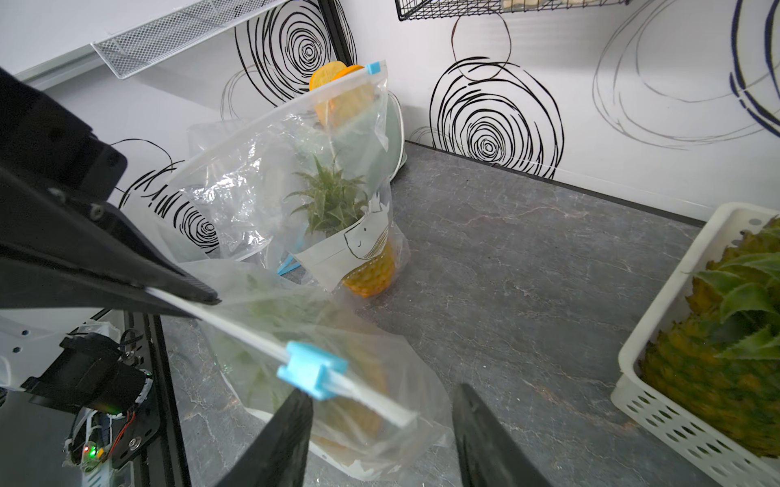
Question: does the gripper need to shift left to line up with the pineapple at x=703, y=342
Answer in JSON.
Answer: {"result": false}

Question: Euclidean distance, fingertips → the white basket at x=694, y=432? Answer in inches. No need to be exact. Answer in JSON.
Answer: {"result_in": 11}

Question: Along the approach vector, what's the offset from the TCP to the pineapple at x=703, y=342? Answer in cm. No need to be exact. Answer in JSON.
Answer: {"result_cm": 9}

